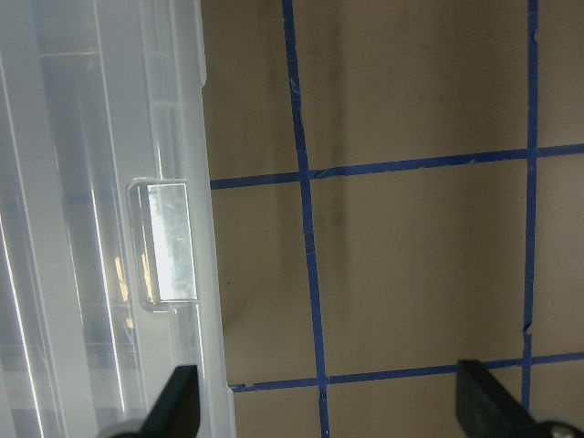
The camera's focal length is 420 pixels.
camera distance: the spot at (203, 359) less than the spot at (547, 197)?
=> Yep
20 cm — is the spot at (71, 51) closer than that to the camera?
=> Nope
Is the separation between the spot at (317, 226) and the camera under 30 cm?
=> Nope
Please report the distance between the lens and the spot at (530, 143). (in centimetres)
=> It's roughly 43.3 cm from the lens.
